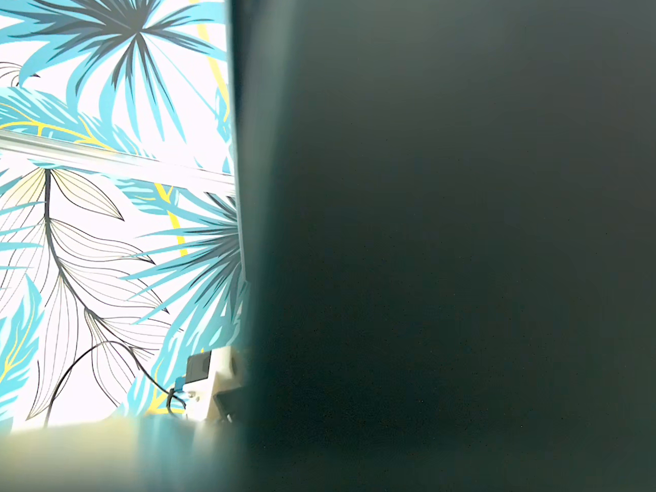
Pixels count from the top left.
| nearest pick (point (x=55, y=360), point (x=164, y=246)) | Point (x=55, y=360). |
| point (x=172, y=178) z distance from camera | 0.793 metres. |
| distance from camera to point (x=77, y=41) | 0.573 metres. |
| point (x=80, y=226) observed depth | 0.724 metres. |
